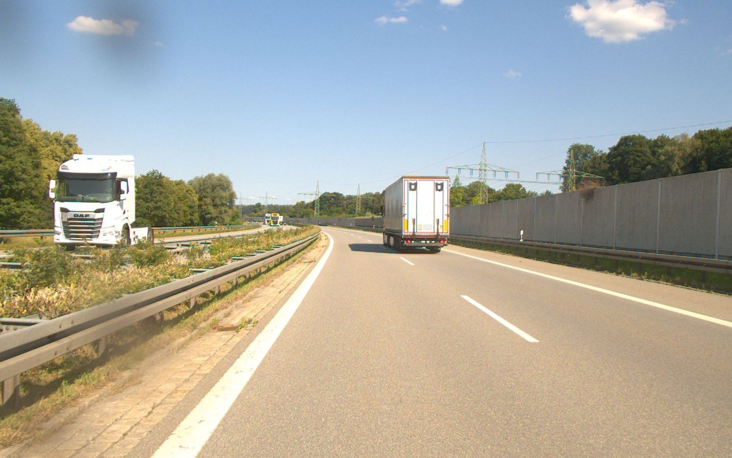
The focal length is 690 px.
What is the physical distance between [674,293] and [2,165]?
55939mm

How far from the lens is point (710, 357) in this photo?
27.1 ft

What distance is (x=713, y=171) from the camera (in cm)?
2121

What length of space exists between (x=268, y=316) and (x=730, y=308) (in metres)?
8.86

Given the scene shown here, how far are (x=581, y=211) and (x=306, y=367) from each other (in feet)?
91.5

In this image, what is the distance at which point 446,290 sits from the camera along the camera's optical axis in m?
16.6

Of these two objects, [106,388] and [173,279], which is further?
[173,279]

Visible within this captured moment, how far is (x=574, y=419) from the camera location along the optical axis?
5.51 meters

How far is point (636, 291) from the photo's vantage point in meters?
16.6

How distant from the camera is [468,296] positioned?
1516 cm

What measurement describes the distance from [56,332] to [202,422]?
1.27 meters

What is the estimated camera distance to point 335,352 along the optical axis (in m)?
8.42

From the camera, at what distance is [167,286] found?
8.08 meters

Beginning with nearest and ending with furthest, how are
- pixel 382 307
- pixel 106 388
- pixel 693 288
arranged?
1. pixel 106 388
2. pixel 382 307
3. pixel 693 288

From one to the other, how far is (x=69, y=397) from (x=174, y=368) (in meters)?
1.92

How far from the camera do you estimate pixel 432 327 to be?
1051 cm

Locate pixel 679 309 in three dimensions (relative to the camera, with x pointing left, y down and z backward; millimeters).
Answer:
(-6133, 1505, -13411)

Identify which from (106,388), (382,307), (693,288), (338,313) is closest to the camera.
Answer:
(106,388)

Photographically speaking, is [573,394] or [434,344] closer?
[573,394]

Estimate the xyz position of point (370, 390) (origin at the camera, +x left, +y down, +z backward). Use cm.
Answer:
(-4, 145, -652)

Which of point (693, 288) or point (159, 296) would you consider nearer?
point (159, 296)

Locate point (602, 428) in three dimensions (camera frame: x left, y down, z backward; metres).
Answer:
(-1.87, 1.50, -5.41)

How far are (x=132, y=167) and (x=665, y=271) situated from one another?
21.4 meters
